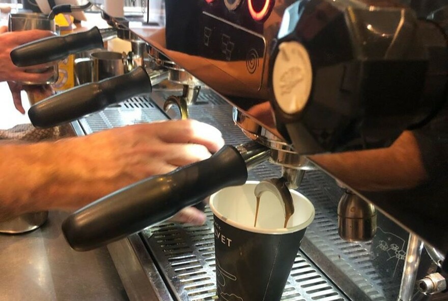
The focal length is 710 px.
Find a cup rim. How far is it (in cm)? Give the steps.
Location: (265, 230)
Edges: (213, 213), (313, 219)
Apparent size = sqrt((313 - 213)^2 + (219 - 213)^2) = 100 px
True size: about 8.5 cm
Depth = focal length * true size / apparent size = 710 * 8.5 / 100 = 60.4 cm
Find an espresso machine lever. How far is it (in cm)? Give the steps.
Location: (160, 197)
Edges: (66, 238), (268, 149)
Apparent size = sqrt((268 - 66)^2 + (238 - 149)^2) = 221 px
True size: about 15.7 cm
Depth = focal length * true size / apparent size = 710 * 15.7 / 221 = 50.4 cm
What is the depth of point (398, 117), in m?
0.354
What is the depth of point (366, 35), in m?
0.339
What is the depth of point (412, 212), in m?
0.380
